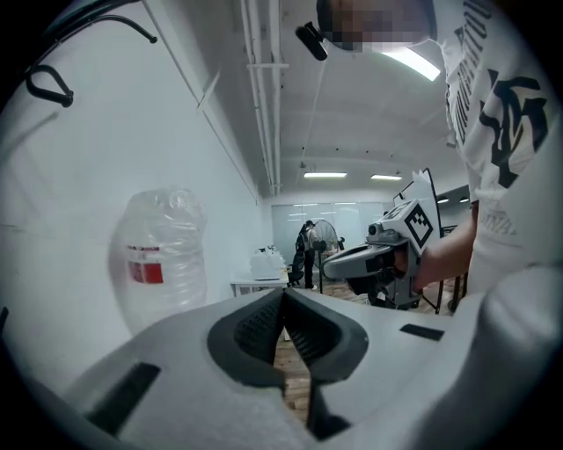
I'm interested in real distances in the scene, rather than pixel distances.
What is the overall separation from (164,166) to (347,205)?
4587 mm

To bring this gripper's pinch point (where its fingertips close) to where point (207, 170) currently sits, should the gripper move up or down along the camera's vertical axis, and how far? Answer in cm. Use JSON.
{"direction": "up", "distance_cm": 48.2}

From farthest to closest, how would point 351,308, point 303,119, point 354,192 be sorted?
point 354,192
point 303,119
point 351,308

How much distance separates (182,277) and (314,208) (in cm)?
399.2

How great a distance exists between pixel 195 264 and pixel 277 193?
3.54 m

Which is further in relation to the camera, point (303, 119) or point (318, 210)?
point (318, 210)

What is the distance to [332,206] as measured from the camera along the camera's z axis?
4096mm

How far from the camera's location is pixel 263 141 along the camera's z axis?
1.77 meters

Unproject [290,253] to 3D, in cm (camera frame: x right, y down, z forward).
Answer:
(24.9, 83.4, 383.4)

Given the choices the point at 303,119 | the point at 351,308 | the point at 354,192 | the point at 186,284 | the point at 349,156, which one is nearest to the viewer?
the point at 351,308

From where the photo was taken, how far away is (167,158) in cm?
49.2

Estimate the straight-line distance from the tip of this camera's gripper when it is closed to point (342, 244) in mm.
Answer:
4122

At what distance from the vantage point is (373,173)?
3.97m

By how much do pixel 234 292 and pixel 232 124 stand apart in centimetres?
204.9

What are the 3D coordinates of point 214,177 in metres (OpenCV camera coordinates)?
(-0.581, -0.406, 1.028)

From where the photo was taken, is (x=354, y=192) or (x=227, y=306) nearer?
(x=227, y=306)

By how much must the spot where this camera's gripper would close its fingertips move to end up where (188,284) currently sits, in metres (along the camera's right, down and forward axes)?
(-0.300, 0.132, 0.235)

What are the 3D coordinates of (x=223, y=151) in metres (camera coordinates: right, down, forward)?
(-0.606, -0.768, 1.213)

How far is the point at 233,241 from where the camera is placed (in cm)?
143.0

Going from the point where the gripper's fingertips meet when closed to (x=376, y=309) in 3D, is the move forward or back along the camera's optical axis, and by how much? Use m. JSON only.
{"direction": "back", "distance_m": 0.052}

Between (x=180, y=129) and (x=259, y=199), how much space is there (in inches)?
111.18

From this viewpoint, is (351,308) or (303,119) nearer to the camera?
(351,308)

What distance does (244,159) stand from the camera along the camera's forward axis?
6.809 ft

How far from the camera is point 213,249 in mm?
970

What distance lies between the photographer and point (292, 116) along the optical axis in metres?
2.21

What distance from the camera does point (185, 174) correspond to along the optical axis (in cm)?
64.8

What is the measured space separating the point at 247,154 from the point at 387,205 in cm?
506.0
